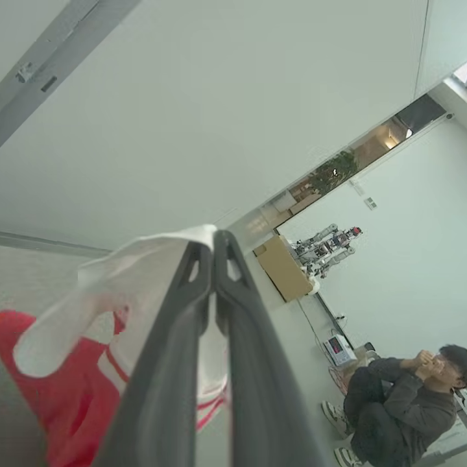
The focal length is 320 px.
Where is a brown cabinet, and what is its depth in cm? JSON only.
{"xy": [283, 268], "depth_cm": 300.1}
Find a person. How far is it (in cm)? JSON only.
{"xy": [397, 402], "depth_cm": 162.5}
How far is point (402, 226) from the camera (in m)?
3.901
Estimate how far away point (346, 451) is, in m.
1.849
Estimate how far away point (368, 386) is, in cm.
183.1
